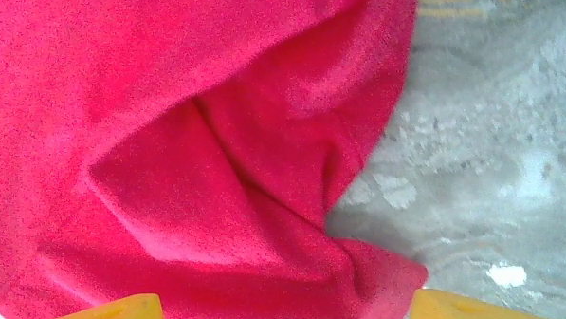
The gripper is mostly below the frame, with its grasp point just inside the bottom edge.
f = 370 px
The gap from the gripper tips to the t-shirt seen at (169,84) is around 0.076 meters.
